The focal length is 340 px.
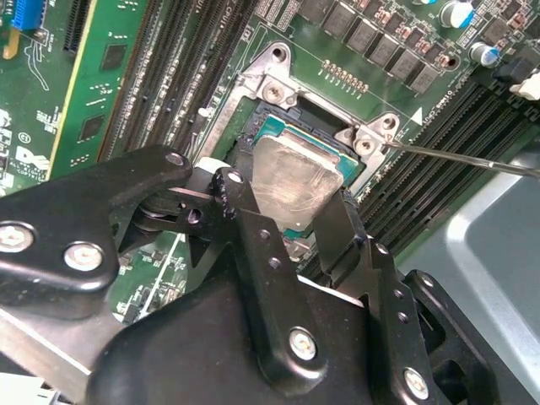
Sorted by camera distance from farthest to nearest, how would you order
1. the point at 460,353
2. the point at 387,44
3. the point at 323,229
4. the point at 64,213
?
the point at 323,229, the point at 387,44, the point at 460,353, the point at 64,213

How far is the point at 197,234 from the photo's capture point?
0.351 ft

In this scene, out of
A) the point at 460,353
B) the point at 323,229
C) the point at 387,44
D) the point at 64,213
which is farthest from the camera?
the point at 323,229

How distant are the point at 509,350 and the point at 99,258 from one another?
5.76 inches

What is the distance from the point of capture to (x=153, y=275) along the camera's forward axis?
200 mm

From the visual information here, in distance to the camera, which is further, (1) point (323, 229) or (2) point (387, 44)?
(1) point (323, 229)

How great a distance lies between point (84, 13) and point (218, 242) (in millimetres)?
94

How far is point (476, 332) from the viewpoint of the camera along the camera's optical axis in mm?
98

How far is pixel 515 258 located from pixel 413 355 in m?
0.101

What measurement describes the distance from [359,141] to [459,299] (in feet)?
0.284

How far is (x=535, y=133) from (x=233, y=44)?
0.137 metres

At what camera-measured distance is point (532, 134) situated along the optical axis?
148 millimetres

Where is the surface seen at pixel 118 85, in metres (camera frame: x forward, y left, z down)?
(0.131, 0.059, -0.046)

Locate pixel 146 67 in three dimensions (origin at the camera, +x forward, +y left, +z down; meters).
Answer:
(0.132, 0.048, -0.053)

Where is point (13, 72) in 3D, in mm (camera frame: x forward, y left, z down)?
(135, 104, -52)

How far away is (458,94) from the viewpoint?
0.455 ft

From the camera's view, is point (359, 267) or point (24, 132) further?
point (24, 132)

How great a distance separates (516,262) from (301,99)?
11.4cm

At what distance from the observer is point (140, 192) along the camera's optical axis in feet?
0.279

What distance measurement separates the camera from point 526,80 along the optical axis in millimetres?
122

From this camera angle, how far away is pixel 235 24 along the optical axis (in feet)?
0.408

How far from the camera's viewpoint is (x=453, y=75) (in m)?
0.135

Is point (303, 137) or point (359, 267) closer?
point (359, 267)
